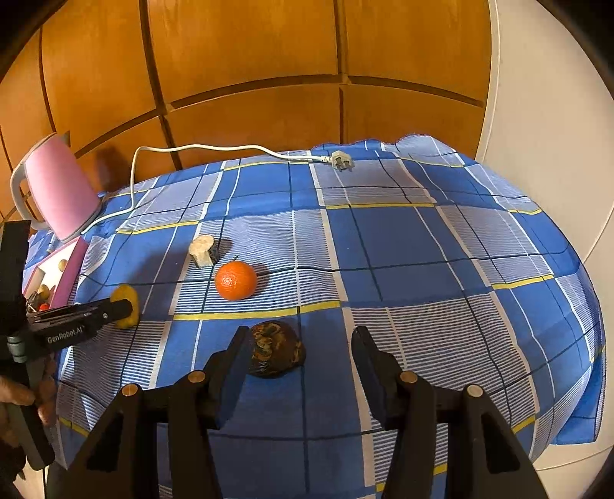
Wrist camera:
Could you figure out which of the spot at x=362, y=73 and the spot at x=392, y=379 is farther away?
spot at x=362, y=73

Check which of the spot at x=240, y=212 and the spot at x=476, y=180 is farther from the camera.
spot at x=476, y=180

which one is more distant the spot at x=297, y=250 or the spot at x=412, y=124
spot at x=412, y=124

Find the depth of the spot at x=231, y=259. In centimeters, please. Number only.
25.5

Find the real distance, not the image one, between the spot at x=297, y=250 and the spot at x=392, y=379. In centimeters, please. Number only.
19.3

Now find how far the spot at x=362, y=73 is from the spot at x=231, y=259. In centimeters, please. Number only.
43.1

